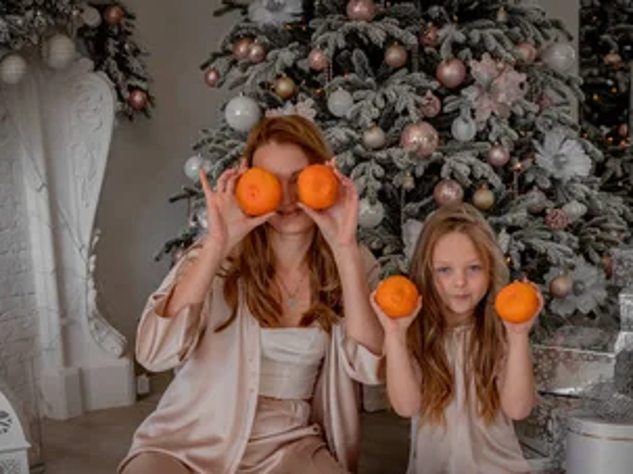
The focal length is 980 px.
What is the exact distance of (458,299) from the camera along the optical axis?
8.55 feet

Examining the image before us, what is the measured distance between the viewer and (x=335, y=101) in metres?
3.90

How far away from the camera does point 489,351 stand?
2.67m

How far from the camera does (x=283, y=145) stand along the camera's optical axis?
8.40 ft

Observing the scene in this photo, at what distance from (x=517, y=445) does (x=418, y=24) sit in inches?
75.1

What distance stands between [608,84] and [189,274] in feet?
13.3

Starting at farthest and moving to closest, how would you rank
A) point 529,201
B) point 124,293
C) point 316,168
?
1. point 124,293
2. point 529,201
3. point 316,168

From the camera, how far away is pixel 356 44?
4039 millimetres

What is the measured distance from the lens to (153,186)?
194 inches

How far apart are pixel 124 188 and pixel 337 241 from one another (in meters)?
2.50

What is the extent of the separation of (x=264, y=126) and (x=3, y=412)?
1.06 m

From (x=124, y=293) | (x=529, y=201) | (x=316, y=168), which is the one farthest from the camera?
(x=124, y=293)

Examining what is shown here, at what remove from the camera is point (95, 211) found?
4279 mm

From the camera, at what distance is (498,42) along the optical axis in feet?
12.9

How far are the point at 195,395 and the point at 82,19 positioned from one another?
1.99m

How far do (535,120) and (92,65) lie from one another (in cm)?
186

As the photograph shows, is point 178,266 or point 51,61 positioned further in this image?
point 51,61

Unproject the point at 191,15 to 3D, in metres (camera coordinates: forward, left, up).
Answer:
(5.08, 0.64, 1.12)

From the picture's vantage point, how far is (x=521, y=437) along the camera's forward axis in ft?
10.2

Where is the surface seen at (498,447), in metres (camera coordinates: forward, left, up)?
(2.75, -0.52, -0.60)

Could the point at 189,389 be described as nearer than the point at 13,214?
Yes

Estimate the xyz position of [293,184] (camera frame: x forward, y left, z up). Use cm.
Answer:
(254, 6, 13)

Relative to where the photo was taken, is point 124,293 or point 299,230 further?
point 124,293
